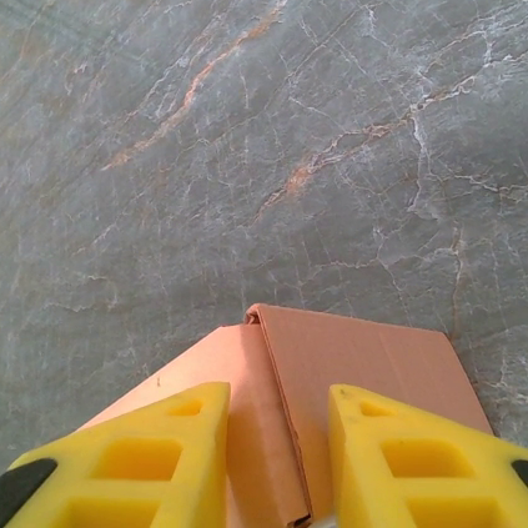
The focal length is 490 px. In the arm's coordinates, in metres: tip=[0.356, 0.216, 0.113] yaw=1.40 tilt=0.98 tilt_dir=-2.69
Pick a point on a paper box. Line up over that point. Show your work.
Paper box: at (282, 358)
Going straight down, the gripper lands at: (285, 407)
Error right in the image ≈ -0.003 m
Error up in the image ≈ 0.009 m
Image right, in the arm's axes = (cos(yaw), sin(yaw)) = (cos(1.40), sin(1.40)) = (0.170, 0.985)
Image up, in the arm's axes = (-sin(yaw), cos(yaw)) = (-0.985, 0.170)
Move = error right × image right + error up × image up = -0.003 × (0.170, 0.985) + 0.009 × (-0.985, 0.170) = (-0.009, -0.001) m
Target = tip + move = (0.356, 0.216) + (-0.009, -0.001) = (0.347, 0.215) m
Length of the move = √((-0.009)² + (-0.001)²) = 0.009 m
Lined up before moving (within 0.02 m)? 0.009 < 0.02, so yes
